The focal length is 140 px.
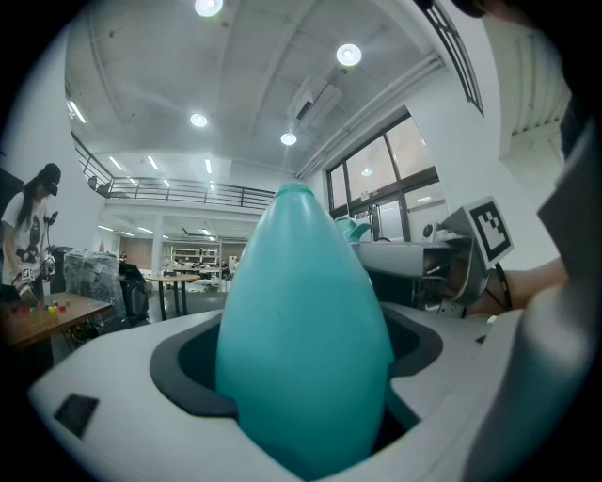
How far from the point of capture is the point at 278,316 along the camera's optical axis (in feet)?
0.181

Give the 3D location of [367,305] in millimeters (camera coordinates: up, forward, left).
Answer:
(-32, 60, -31)

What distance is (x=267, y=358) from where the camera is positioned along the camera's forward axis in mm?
48

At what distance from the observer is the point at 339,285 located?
6.1 centimetres

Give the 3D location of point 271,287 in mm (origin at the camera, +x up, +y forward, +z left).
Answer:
(-22, 62, 14)

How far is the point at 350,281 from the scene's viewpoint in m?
0.063

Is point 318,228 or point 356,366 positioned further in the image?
point 318,228

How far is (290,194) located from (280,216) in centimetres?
2.4

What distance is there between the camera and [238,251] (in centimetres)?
611.2

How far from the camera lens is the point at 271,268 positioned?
2.63 inches

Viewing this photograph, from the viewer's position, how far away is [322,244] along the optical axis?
0.070 metres

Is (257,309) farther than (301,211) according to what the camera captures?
No

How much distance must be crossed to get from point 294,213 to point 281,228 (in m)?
0.014

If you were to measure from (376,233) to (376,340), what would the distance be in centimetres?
332.2

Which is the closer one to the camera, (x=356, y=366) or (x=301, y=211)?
(x=356, y=366)

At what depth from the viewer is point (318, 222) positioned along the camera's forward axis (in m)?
0.079

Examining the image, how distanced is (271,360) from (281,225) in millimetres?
65

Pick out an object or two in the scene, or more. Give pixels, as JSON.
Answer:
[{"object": "teal egg-shaped plastic spray bottle", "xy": [301, 339]}]
